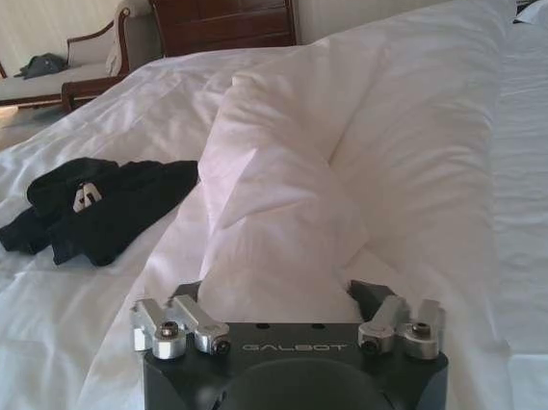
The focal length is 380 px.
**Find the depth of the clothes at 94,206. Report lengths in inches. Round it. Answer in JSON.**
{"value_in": 22}

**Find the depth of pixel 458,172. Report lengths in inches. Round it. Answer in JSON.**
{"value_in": 17}

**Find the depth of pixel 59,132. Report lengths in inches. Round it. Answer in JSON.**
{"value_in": 42}

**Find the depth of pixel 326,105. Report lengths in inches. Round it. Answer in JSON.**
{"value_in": 21}

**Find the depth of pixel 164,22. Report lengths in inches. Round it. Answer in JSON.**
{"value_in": 122}

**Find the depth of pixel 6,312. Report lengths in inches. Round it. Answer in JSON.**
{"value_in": 18}

